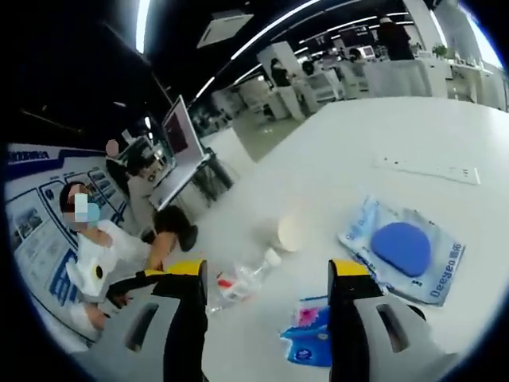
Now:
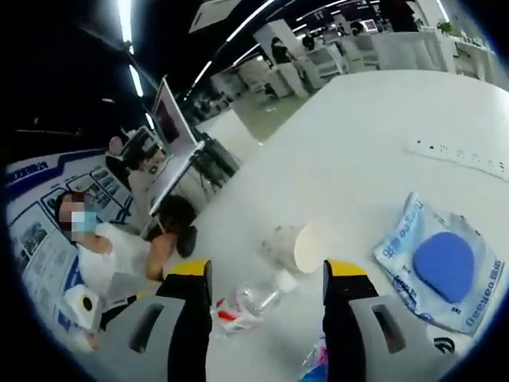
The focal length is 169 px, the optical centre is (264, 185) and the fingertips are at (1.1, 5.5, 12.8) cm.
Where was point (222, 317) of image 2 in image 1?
[221, 285]
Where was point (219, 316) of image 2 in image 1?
[218, 284]
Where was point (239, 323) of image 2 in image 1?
[235, 290]
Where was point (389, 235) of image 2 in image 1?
[350, 224]
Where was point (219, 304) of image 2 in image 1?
[218, 276]
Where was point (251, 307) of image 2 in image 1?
[246, 275]
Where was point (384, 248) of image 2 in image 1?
[347, 234]
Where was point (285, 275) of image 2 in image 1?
[272, 252]
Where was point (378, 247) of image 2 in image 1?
[342, 233]
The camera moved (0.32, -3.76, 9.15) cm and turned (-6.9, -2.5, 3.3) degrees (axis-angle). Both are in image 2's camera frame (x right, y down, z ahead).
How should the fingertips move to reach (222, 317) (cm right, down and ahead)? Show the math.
In image 1: (221, 285)
Lens distortion: too large to triangulate
Estimated depth ≈ 16.6 cm
Right of the camera ≈ -5.6 cm
Down from the camera ≈ 17.5 cm
From the fingertips = (right, down, depth) − fingertips = (-5.6, 17.5, 16.6) − (1.1, 5.5, 12.8) = (-6.7, 12.0, 3.8) cm
Between the fingers? no
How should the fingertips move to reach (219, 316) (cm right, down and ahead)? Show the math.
In image 1: (218, 284)
Lens distortion: too large to triangulate
Estimated depth ≈ 17.0 cm
Right of the camera ≈ -6.2 cm
Down from the camera ≈ 17.7 cm
From the fingertips = (right, down, depth) − fingertips = (-6.2, 17.7, 17.0) − (1.1, 5.5, 12.8) = (-7.3, 12.2, 4.2) cm
Between the fingers? no
